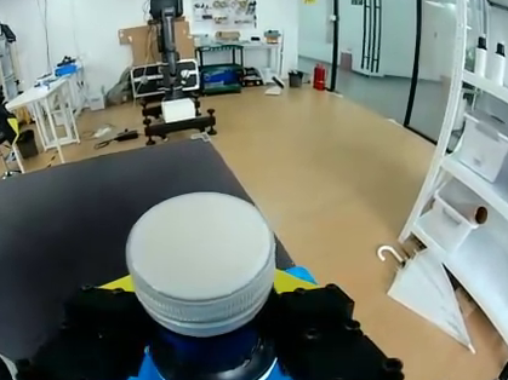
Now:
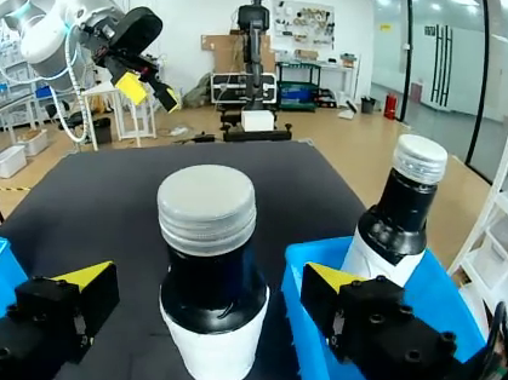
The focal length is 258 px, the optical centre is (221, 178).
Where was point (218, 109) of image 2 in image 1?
[140, 103]
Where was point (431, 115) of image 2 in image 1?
[362, 82]
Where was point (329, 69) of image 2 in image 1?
[252, 48]
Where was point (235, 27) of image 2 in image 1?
[148, 17]
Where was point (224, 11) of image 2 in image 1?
[141, 2]
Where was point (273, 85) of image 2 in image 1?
[194, 70]
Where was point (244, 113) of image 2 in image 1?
[164, 104]
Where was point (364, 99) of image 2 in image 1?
[291, 74]
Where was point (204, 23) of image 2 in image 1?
[121, 17]
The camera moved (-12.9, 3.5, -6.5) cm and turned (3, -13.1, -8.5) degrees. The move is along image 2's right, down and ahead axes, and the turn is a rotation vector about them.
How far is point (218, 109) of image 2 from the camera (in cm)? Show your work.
Same point in image 1: (140, 103)
Lens distortion: too large to triangulate
Depth: about 360.9 cm
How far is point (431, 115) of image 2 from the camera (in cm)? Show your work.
Same point in image 1: (362, 82)
Lens distortion: too large to triangulate
Depth: about 269.4 cm
